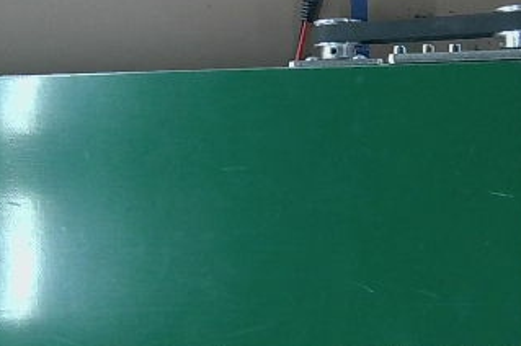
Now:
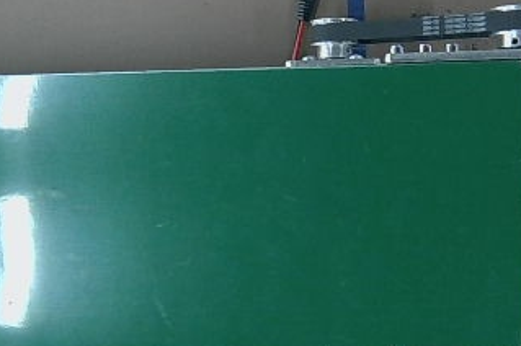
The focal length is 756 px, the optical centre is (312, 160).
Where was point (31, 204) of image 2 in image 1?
[36, 203]
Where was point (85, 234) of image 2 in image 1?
[90, 233]
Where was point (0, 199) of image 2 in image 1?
[4, 198]
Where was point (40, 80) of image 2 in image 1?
[45, 81]
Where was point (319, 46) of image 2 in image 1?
[322, 47]
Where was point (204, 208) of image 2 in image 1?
[208, 207]
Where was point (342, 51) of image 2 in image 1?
[345, 51]
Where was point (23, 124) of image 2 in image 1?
[28, 124]
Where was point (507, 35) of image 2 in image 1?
[509, 35]
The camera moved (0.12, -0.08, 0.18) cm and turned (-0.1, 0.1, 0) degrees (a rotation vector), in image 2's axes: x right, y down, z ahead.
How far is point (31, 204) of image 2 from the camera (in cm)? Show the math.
Match in image 1: (36, 203)
Lens distortion: small
Corrected for the turn = (36, 203) rotated by (0.1, -0.1, 0) degrees = (35, 202)
Shift in x = 35 - 31 = 4 px, too small to triangulate
Depth: about 40.1 cm
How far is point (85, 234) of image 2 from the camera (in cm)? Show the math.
Match in image 1: (90, 233)
Lens distortion: small
Corrected for the turn = (90, 233) rotated by (0.1, -0.1, 0) degrees = (89, 232)
Shift in x = 89 - 85 = 4 px, too small to triangulate
Depth: about 40.0 cm
